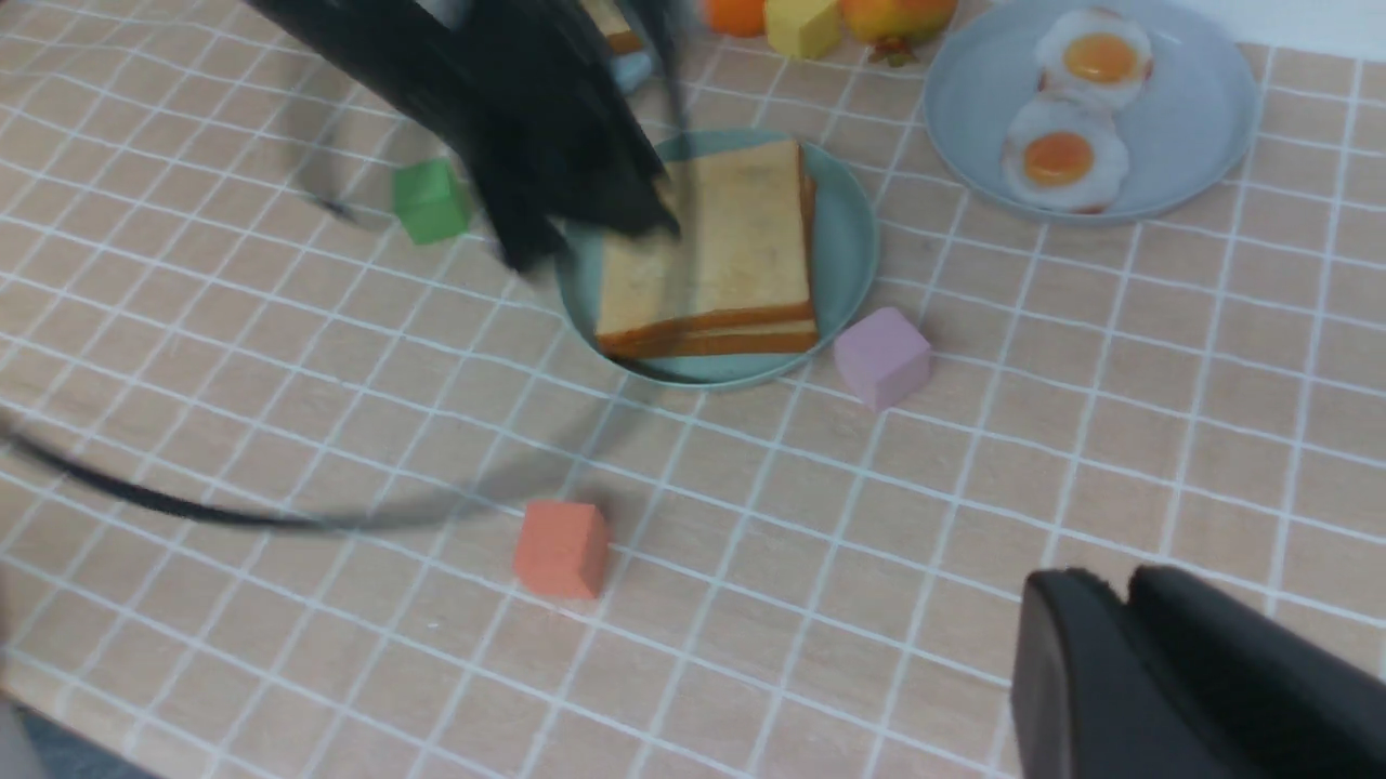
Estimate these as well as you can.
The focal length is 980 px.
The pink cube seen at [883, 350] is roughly 4 cm across.
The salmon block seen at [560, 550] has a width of 4 cm.
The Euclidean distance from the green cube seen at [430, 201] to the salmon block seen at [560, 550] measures 25 cm.
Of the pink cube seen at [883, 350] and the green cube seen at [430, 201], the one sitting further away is the green cube.
